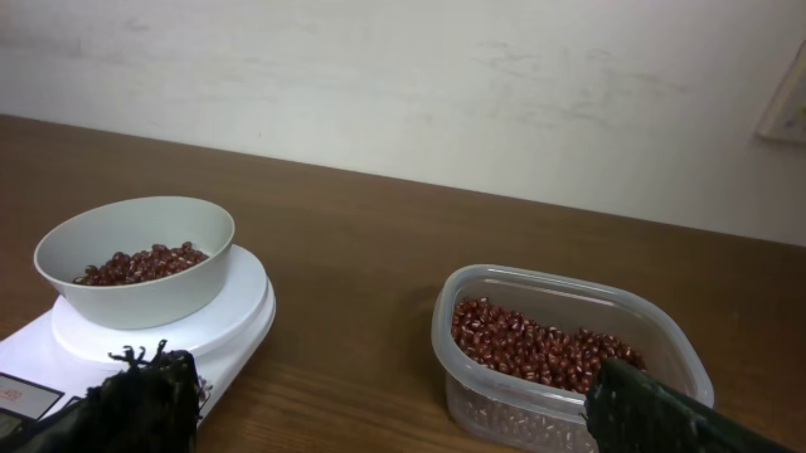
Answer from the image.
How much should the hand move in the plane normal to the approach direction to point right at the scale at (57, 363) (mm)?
left 221 mm and down 117 mm
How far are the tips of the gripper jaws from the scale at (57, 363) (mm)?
281 mm
